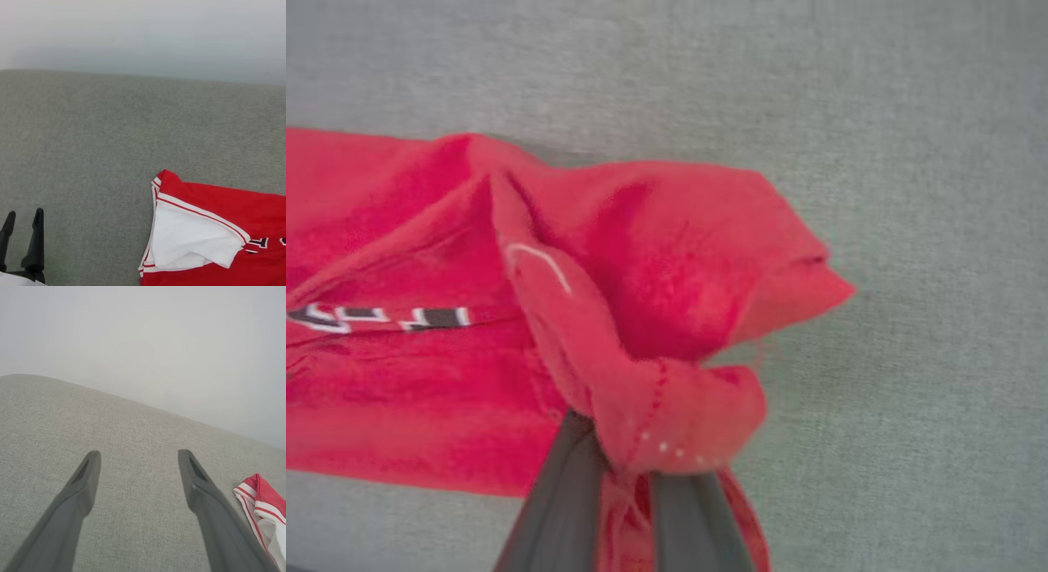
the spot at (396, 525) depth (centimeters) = 16.3
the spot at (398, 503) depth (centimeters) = 16.2
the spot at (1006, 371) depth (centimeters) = 16.0
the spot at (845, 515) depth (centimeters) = 16.2
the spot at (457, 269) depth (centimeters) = 13.8
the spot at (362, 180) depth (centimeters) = 13.8
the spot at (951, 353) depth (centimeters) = 15.9
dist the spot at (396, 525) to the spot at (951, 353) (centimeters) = 24.6
